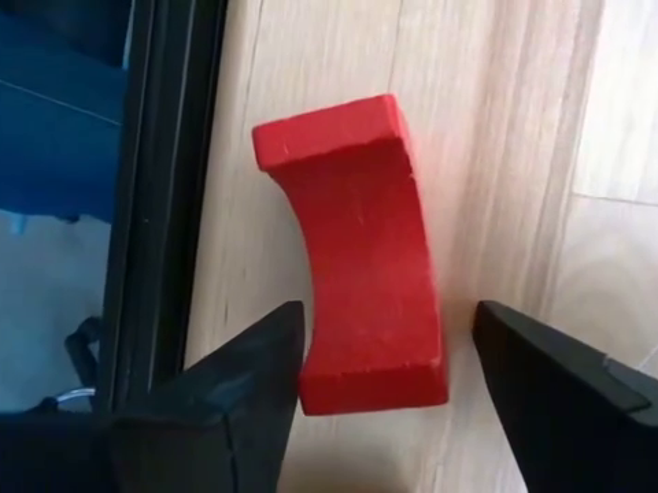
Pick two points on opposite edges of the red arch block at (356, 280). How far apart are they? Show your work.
Real span ≈ 6.0 cm
Endpoints: (324, 108), (381, 409)
Apparent span = sqrt((381 - 324)^2 + (409 - 108)^2) = 306 px
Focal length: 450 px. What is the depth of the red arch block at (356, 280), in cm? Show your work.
Distance = focal length * real span / apparent span = 450 * 6.0 / 306 = 8.8 cm
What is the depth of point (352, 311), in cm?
9.3
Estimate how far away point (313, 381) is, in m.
0.091
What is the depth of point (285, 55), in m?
0.116
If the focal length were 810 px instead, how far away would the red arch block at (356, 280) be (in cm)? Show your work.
Distance = focal length * real span / apparent span = 810 * 6.0 / 306 = 15.9 cm
